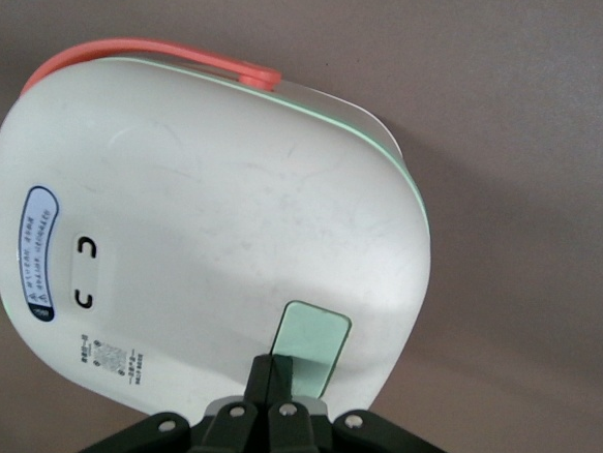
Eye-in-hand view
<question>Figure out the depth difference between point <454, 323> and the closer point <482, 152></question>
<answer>Close to 5.0 cm.</answer>
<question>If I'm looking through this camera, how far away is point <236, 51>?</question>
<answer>29.8 cm or so.</answer>
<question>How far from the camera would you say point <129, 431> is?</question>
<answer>Its depth is about 9.9 cm.</answer>
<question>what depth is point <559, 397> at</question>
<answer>Maybe 34.2 cm.</answer>
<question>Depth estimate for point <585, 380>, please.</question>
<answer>33.2 cm, roughly.</answer>
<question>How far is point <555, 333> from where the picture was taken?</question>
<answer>32.3 cm.</answer>
